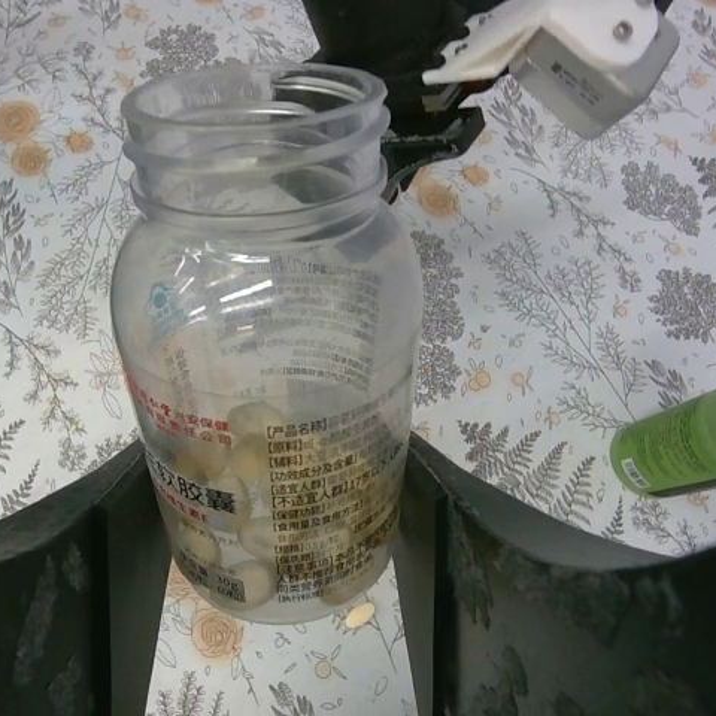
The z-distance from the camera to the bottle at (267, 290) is 2.9 inches.
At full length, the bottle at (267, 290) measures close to 3.8 inches.
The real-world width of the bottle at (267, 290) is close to 1.8 inches.
